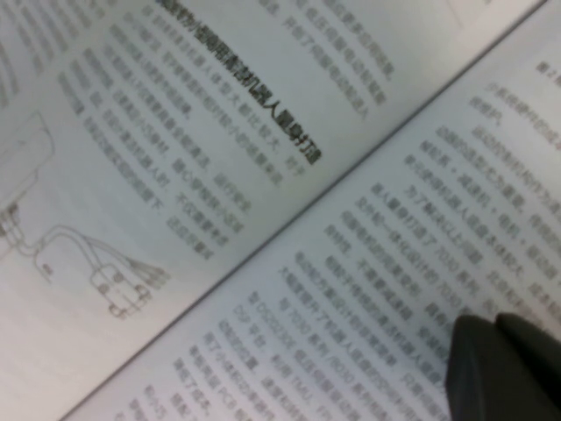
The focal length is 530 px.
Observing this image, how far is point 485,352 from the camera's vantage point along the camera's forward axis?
0.330 feet

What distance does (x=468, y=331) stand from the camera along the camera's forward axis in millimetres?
111

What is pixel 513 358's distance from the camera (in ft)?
0.32

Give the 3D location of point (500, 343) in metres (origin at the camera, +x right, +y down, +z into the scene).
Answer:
(0.043, 0.024, 0.104)

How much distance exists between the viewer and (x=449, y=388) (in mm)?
119

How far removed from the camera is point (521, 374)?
0.09 m

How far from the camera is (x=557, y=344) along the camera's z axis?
104mm

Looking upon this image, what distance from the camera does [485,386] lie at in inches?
3.56

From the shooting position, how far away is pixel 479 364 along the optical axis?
9.7 cm

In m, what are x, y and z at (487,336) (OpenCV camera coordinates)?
(0.042, 0.023, 0.108)

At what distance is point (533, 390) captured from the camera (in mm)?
87
